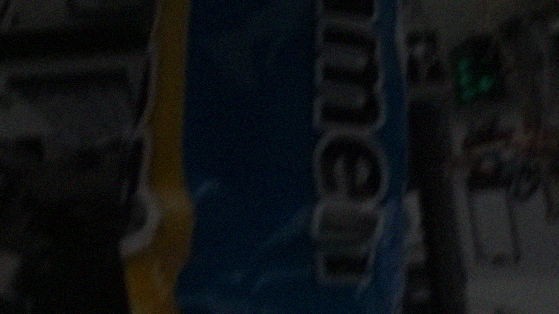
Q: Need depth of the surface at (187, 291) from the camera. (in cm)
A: About 6.6 cm from the camera.
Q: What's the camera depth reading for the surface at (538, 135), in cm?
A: Roughly 460.1 cm.
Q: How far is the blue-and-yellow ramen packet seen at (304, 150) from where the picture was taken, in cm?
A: It's about 6.7 cm away.
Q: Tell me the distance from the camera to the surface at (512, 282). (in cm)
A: Maybe 560.1 cm.
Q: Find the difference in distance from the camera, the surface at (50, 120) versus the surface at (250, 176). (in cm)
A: Something like 111.3 cm.
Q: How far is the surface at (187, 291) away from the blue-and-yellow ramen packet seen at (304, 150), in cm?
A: Straight line: 1.7 cm.
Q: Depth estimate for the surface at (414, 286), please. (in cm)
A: It's 110.8 cm away.
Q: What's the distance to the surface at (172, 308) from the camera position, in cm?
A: It's 6.7 cm away.
